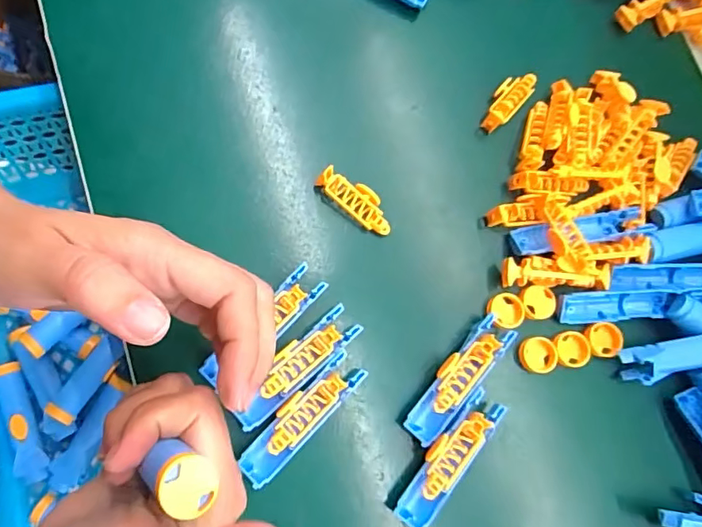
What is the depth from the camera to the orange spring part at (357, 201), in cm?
28.0
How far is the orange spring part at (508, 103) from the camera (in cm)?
30.5
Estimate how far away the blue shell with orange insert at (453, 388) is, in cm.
26.3
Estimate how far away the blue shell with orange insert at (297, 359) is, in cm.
25.7
